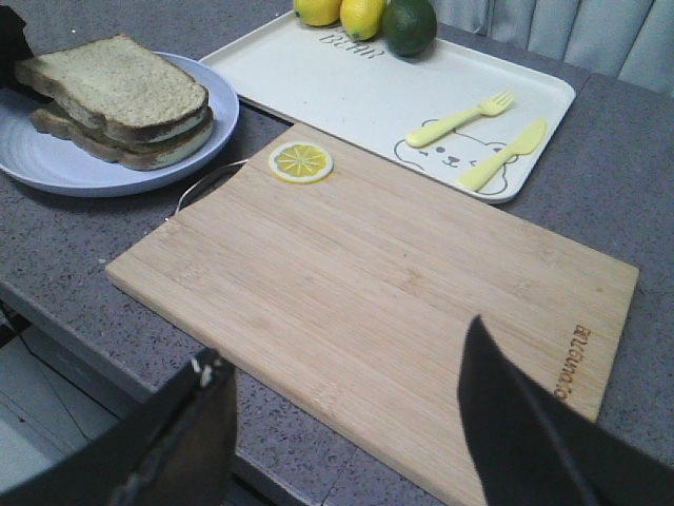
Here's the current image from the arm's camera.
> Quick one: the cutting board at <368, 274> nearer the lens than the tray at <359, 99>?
yes
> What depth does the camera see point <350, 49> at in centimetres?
66.2 centimetres
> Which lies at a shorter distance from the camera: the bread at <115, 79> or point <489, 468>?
point <489, 468>
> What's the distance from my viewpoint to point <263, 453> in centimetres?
30.5 centimetres
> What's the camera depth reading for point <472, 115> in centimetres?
55.9 centimetres
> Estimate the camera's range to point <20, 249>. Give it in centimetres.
39.9 centimetres
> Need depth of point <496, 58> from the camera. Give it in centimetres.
64.9 centimetres
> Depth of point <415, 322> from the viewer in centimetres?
35.7 centimetres
